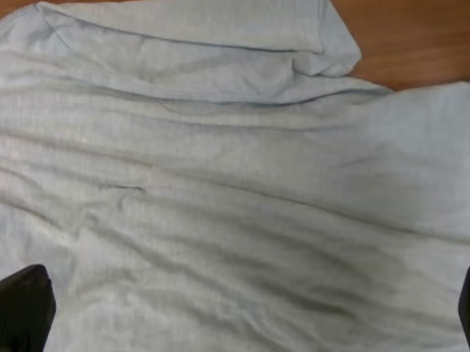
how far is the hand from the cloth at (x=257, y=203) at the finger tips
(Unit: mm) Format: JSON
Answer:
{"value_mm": 237}
